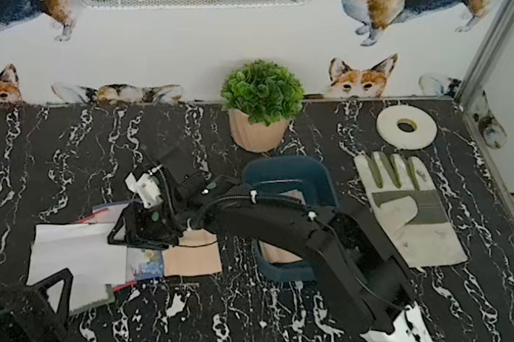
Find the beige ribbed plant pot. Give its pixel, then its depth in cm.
(253, 138), 110.3 cm
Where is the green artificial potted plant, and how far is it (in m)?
(269, 93), 1.016 m
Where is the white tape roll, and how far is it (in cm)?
(386, 126), 119.4 cm
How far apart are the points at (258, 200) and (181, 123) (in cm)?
51.4
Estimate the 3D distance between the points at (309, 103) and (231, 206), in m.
0.571
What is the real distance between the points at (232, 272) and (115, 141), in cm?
38.6
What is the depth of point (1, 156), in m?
1.149
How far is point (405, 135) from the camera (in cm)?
118.2
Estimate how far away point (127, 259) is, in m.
0.977
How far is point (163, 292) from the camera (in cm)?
95.5
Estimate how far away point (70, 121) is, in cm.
121.4
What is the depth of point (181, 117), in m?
1.226
